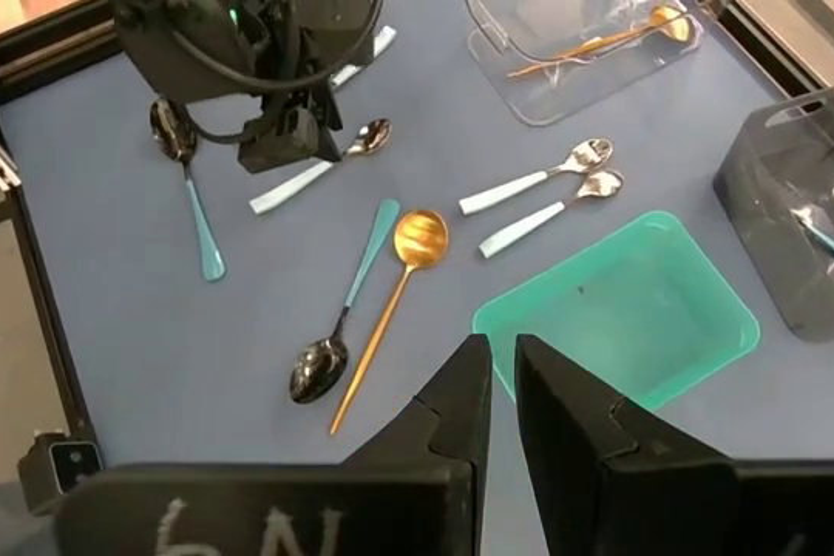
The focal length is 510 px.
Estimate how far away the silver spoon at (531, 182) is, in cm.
49.7
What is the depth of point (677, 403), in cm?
41.5
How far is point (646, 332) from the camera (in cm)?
43.3
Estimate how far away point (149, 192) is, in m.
0.499
